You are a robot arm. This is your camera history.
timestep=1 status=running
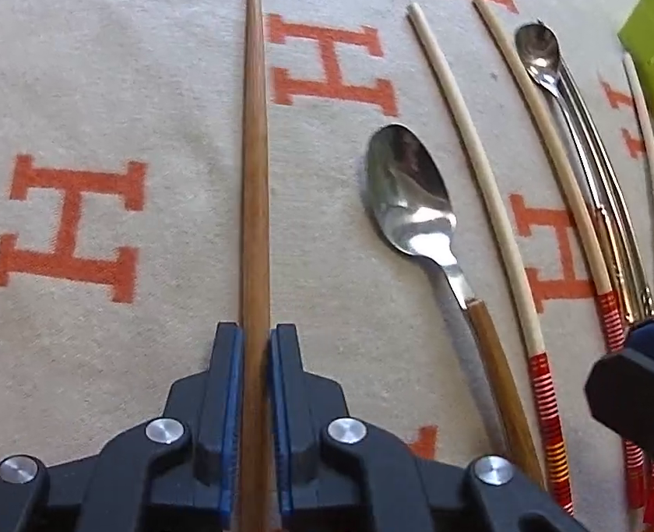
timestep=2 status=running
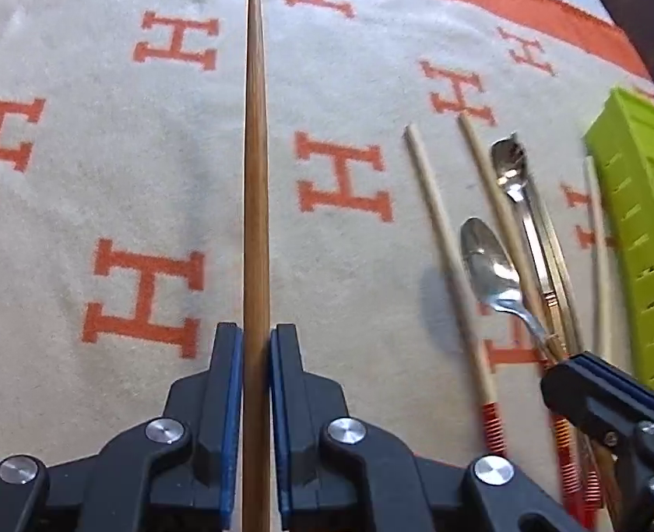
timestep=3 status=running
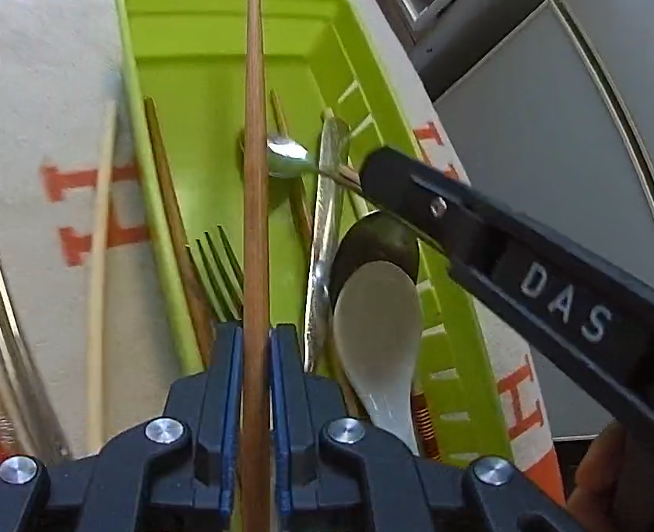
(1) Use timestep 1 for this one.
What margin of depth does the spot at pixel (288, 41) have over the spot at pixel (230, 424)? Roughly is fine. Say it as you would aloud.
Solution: Eight centimetres.
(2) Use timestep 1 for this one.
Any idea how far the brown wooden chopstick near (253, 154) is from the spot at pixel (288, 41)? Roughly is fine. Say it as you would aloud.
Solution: Five centimetres.
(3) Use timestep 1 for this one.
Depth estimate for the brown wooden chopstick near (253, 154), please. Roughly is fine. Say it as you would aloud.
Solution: Fifteen centimetres.
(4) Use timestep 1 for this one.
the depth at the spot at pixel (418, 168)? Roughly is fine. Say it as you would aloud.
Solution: Fifteen centimetres.
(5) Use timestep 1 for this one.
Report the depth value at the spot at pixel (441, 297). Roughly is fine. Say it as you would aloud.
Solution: Fifteen centimetres.
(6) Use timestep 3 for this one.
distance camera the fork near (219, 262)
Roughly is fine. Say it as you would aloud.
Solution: Nineteen centimetres.
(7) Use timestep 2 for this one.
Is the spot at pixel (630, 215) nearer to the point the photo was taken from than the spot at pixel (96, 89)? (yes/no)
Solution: No.
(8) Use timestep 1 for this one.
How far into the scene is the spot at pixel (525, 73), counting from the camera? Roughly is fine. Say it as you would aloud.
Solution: Nineteen centimetres.
